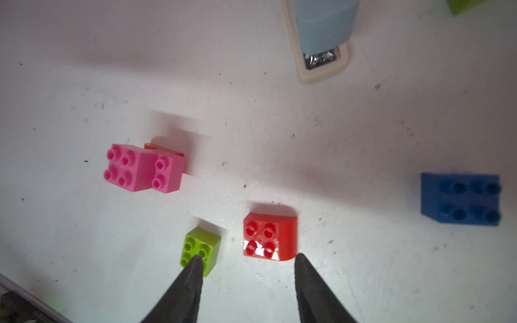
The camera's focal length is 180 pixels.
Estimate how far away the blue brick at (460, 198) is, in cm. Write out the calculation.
True size: about 3.1 cm
Edges: (460, 223), (461, 174)
Apparent size = sqrt((461 - 460)^2 + (223 - 174)^2) = 49 px
Depth = focal length * true size / apparent size = 180 * 3.1 / 49 = 11.4 cm
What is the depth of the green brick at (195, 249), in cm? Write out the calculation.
True size: about 3.5 cm
Edges: (184, 244), (216, 258)
Apparent size = sqrt((216 - 184)^2 + (258 - 244)^2) = 35 px
Depth = focal length * true size / apparent size = 180 * 3.5 / 35 = 18.0 cm
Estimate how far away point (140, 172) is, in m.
0.157
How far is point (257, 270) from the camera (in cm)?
18.3
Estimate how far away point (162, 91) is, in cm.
20.6
